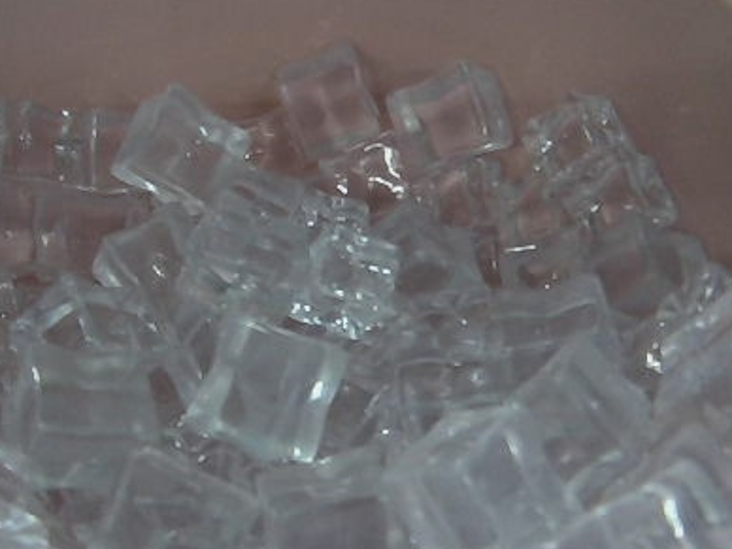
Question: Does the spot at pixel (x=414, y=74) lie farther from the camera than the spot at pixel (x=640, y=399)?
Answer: yes

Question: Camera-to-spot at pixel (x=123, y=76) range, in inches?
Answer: 8.7

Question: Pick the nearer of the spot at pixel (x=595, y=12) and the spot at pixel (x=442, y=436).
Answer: spot at pixel (x=442, y=436)

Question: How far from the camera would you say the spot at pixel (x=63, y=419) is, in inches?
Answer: 6.5

